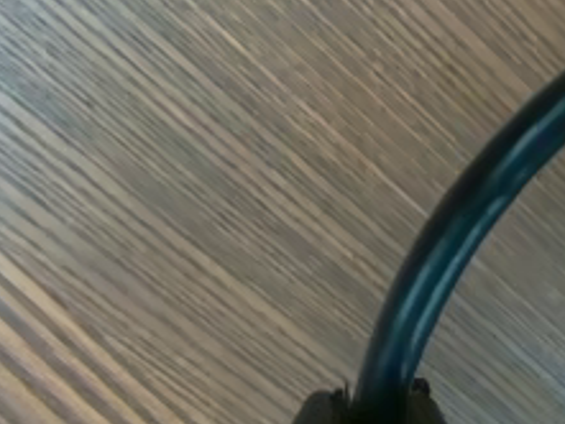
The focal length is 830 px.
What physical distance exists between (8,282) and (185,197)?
0.04 m

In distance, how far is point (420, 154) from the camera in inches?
6.29

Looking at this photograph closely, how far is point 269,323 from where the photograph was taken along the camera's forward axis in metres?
0.17

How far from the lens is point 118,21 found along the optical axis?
6.03 inches

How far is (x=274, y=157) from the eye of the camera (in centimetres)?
16.1

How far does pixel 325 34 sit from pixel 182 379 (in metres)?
0.08

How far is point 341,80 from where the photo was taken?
6.12 inches

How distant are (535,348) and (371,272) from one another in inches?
1.55

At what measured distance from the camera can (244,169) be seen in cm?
16.2

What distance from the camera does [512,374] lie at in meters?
0.17

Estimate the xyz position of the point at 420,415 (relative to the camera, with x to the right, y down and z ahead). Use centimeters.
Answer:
(1.5, 2.1, 8.7)

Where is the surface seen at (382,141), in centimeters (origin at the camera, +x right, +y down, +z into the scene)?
(2.0, -1.4, 15.9)

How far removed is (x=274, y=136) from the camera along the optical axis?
15.9cm

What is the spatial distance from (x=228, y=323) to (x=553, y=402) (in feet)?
0.23

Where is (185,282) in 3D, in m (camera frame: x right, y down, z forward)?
(-0.019, 0.014, 0.169)

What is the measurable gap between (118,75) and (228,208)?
33mm

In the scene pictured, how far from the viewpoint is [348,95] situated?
0.16 m

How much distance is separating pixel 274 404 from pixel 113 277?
4.3 cm
